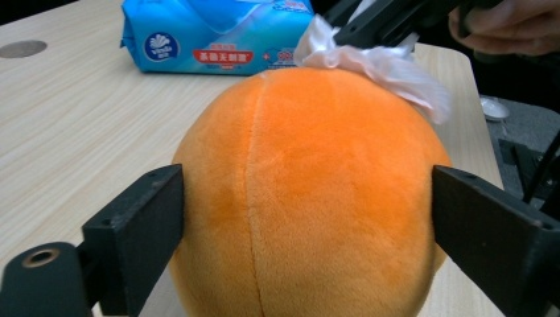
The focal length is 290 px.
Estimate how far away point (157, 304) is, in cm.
14.8
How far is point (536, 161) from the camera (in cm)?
118.6
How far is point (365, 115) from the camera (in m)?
0.09
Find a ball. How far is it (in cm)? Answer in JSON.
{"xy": [311, 198], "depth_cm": 7.7}
